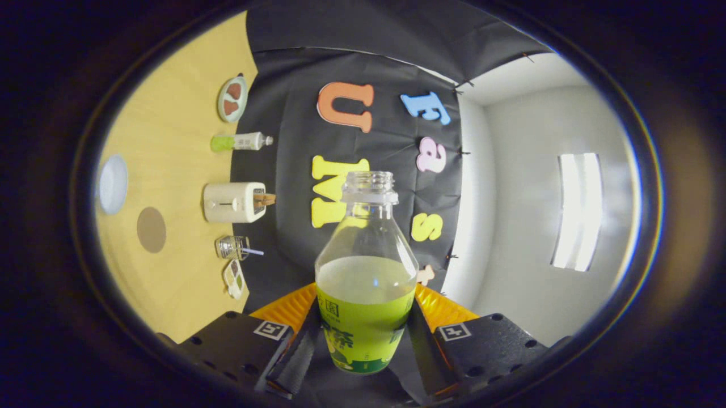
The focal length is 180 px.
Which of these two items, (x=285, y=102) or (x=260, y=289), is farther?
(x=260, y=289)

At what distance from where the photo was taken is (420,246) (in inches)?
42.83

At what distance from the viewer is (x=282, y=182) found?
71.8 centimetres

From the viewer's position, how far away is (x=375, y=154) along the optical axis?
2.837ft

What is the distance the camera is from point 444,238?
3.815ft

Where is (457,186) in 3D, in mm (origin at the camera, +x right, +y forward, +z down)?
(596, 1111, -162)

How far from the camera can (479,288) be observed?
1.31 meters

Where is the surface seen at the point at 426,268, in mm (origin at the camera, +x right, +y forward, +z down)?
(394, 1134, 470)

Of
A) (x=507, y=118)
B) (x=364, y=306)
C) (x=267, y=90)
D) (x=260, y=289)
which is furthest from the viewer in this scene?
(x=507, y=118)

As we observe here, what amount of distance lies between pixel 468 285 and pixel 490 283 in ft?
0.72

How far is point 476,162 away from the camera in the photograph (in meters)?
1.14

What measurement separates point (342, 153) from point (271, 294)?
36.04 inches

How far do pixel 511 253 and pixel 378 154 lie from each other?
1.26 m

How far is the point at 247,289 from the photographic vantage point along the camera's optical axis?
27.60 inches

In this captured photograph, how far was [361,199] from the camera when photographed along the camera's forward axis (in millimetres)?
95

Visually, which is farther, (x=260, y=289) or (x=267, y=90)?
(x=260, y=289)

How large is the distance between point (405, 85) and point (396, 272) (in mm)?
1134

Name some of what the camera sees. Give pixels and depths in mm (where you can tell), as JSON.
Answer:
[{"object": "bottle", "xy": [366, 266], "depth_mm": 86}, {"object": "green label", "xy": [363, 334], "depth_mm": 81}, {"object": "cup", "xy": [232, 247], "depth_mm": 472}, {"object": "counter", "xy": [164, 170]}, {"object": "booth wall", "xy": [295, 113], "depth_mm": 656}]
